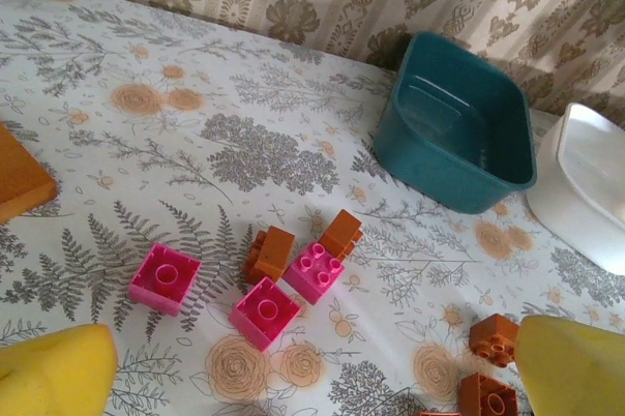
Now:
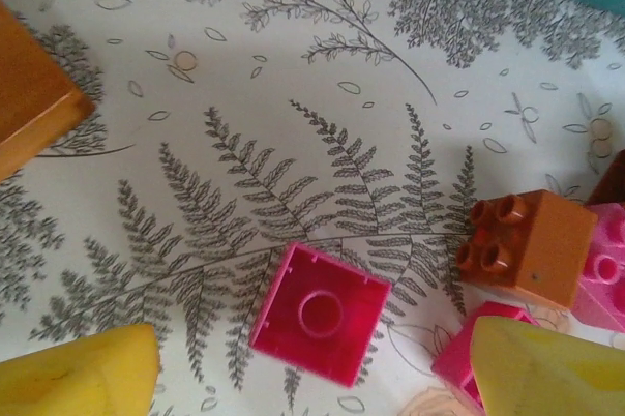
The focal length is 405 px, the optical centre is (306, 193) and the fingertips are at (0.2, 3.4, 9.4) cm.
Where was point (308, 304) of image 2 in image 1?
[161, 270]
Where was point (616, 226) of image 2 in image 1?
[311, 246]
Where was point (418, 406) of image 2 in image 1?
[223, 344]
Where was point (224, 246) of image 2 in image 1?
[118, 261]
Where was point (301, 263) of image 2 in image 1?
[158, 252]
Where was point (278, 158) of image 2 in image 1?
[151, 223]
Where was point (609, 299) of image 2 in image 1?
[312, 278]
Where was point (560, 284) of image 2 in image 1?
[278, 259]
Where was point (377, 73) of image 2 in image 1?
[203, 191]
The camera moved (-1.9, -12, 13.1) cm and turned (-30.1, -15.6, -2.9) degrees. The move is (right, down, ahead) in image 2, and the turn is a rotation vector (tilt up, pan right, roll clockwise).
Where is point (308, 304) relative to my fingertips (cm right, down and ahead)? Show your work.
Same point in image 1: (161, 270)
Lens distortion: small
With the camera's turn undone = (161, 270) rotated by (30.1, 15.6, 2.9) degrees = (278, 47)
Parallax in y = 47 − 304 = -257 px
Pixels from centre = 47 − 193 = -146 px
Depth = (focal length × move down − pixels from centre × move ahead) / parallax = (405 × (-12) − (-146) × 13.1) / (-257) = (-4860 − (-1912.6)) / (-257) = -2947.4 / (-257) = 11.5 cm
Right of the camera = (x − centre x) × depth / focal length = (308 − 306) × 11.5 / 405 = 0.1 cm
Down from the camera = (y − centre y) × depth / focal length = (304 − 193) × 11.5 / 405 = 3.2 cm
Offset = (right, down, depth) − fingertips = (0.1, 3.2, 11.5) − (0.2, 3.4, 9.4) = (-0.1, -0.2, 2.1) cm
Between the fingers? no
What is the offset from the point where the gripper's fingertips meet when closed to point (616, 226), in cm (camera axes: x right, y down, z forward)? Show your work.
Same point in image 1: (311, 246)
Lens distortion: small
With the camera's turn undone = (311, 246) rotated by (30.1, 15.6, 2.9) degrees = (435, 23)
Parallax in y = 23 − 226 = -203 px
Pixels from centre = 23 − 193 = -170 px
Depth = (focal length × move down − pixels from centre × move ahead) / parallax = (405 × (-12) − (-170) × 13.1) / (-203) = (-4860 − (-2227)) / (-203) = -2633 / (-203) = 13.0 cm
Right of the camera ≈ 10.1 cm
Down from the camera ≈ 1.1 cm
Offset = (right, down, depth) − fingertips = (10.1, 1.1, 13.0) − (0.2, 3.4, 9.4) = (9.9, -2.3, 3.6) cm
Between the fingers? no
